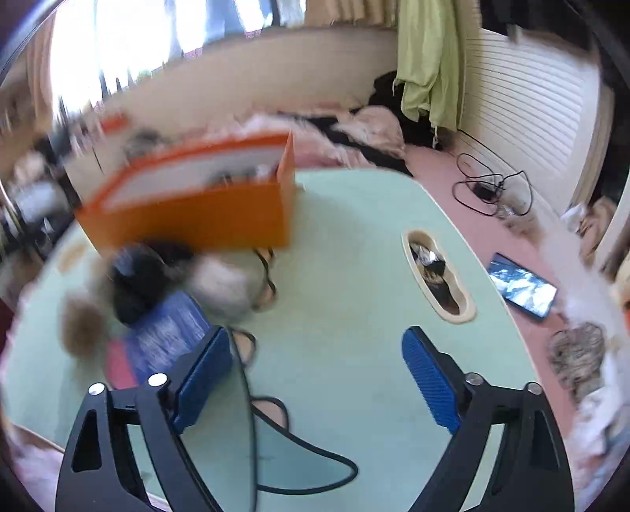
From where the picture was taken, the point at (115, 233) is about 194 mm away.
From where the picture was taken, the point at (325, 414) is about 118 mm away.
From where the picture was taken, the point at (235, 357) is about 145 mm away.
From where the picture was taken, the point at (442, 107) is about 659 mm away.
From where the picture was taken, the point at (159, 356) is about 120 mm away.
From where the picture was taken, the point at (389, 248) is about 207 mm away.
